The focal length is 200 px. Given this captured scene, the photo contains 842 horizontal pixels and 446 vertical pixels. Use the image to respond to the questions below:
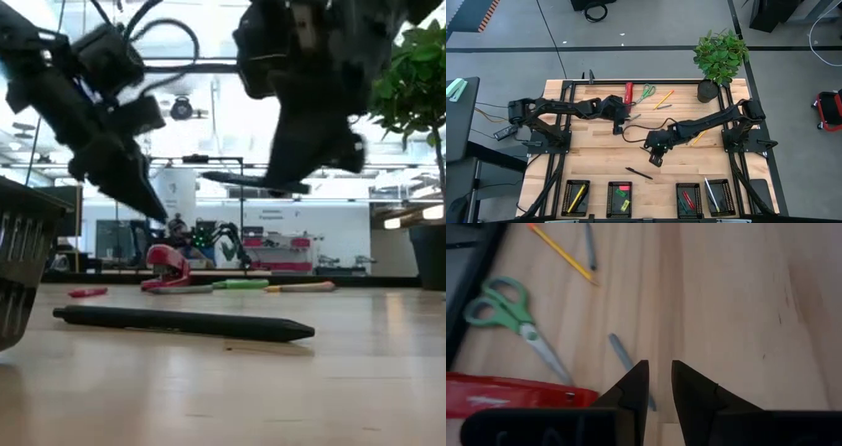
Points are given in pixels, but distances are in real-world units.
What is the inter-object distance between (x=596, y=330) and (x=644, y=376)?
0.15 m

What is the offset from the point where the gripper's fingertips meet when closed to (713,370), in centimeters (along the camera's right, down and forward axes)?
(5.3, 1.3, 7.7)

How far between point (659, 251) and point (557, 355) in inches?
6.86

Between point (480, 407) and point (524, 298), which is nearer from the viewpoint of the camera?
point (480, 407)

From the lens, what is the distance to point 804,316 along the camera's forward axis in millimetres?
191

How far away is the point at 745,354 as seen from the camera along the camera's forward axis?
18.7cm

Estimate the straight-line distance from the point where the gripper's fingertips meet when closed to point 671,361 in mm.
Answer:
88

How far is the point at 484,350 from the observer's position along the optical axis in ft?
0.78

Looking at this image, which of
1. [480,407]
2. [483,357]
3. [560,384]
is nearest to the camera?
[480,407]

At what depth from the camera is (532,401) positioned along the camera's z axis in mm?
144

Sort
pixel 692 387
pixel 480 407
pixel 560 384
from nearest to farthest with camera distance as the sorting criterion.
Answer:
pixel 692 387, pixel 480 407, pixel 560 384

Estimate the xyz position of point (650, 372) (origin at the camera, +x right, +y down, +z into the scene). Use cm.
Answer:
(0.4, 3.5, 19.6)

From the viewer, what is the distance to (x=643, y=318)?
0.717ft

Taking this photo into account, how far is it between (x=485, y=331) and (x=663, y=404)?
236 millimetres

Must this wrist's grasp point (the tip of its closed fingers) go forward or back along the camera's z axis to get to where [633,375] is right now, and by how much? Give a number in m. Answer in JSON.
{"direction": "back", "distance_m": 0.026}

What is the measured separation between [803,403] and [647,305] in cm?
16.8

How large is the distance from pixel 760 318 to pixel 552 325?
22.6cm

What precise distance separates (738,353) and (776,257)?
0.12m

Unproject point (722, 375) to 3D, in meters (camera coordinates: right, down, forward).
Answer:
(0.071, 0.036, 0.183)

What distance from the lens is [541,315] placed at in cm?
24.4

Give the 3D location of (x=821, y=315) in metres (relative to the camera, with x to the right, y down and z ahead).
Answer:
(0.167, -0.020, 0.189)

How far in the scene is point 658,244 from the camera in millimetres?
255

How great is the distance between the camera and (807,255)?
0.701 feet

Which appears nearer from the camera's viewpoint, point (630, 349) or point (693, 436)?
point (693, 436)

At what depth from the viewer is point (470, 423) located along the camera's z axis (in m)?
0.03

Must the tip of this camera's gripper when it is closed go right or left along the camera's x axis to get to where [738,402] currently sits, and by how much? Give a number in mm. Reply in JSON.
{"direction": "right", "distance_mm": 19}

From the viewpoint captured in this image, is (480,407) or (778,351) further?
(778,351)
